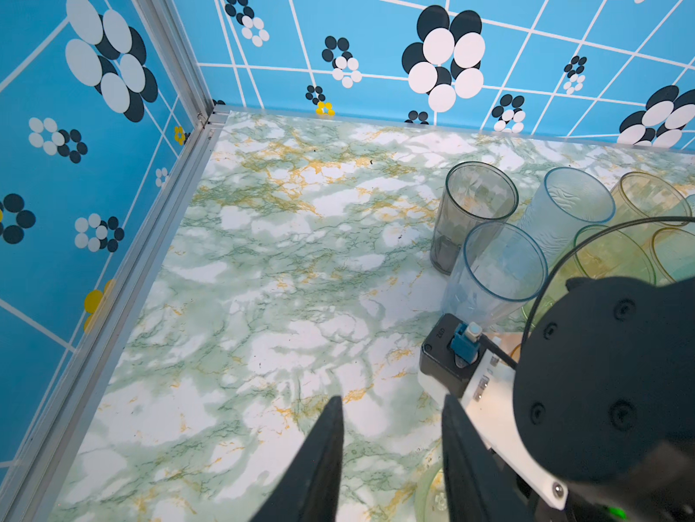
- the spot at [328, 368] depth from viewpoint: 0.359 m
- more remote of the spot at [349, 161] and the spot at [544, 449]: the spot at [349, 161]
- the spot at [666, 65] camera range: 0.445 m
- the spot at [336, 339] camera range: 0.374 m
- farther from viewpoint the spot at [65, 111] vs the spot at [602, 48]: the spot at [602, 48]
